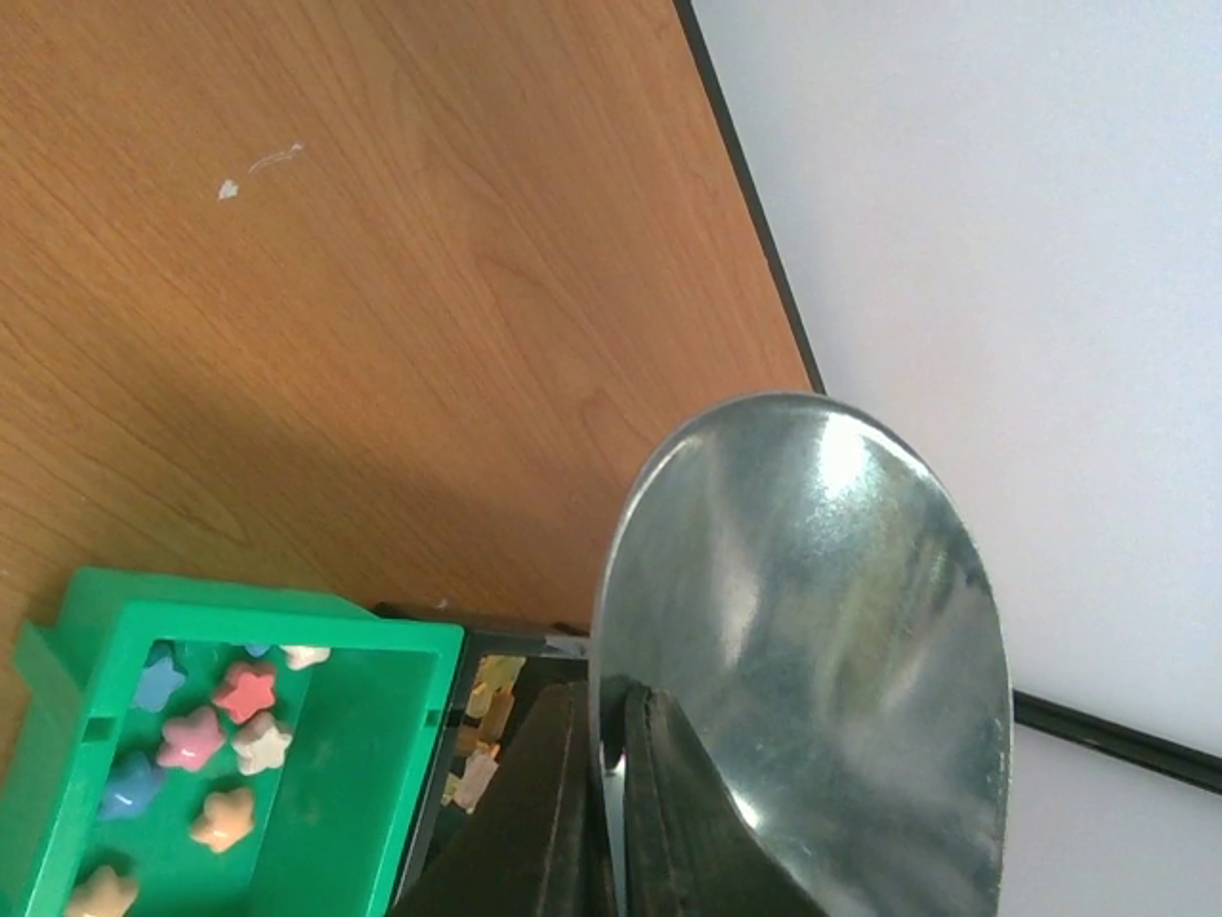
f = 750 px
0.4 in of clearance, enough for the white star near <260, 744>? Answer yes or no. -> No
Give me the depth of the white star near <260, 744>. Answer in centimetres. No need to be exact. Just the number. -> 29
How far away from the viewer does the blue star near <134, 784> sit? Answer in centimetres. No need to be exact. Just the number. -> 26
